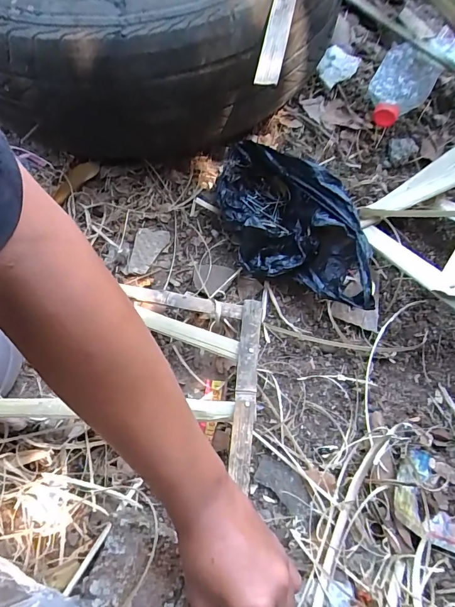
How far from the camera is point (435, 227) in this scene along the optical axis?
0.537 m

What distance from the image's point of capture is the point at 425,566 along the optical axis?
0.368 meters

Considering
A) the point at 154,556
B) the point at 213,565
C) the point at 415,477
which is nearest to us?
the point at 213,565

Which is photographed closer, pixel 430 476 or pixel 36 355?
pixel 36 355

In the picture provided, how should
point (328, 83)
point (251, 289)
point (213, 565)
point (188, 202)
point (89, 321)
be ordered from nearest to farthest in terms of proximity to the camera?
point (89, 321) → point (213, 565) → point (251, 289) → point (188, 202) → point (328, 83)

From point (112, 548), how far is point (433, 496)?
31.9 centimetres

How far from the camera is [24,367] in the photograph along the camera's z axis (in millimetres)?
462

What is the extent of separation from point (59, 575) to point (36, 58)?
51.8 cm

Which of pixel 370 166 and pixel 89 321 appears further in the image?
pixel 370 166

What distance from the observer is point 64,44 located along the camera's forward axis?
38.3 cm

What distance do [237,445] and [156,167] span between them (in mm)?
402

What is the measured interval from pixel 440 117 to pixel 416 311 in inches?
13.94

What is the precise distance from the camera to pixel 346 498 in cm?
38.7

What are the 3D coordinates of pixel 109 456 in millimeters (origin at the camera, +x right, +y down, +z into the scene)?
(-132, 170, 420)

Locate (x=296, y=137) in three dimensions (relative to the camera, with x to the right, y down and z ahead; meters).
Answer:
(0.108, -0.259, 0.589)

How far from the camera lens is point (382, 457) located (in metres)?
0.394

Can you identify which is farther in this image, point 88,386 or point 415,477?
point 415,477

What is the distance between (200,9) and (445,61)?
0.497 metres

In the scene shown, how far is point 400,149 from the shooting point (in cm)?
56.2

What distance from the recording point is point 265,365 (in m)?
0.452

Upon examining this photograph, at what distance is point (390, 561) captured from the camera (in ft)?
1.198

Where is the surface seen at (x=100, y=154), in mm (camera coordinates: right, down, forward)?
(-181, -214, 540)

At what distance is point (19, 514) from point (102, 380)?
0.294m
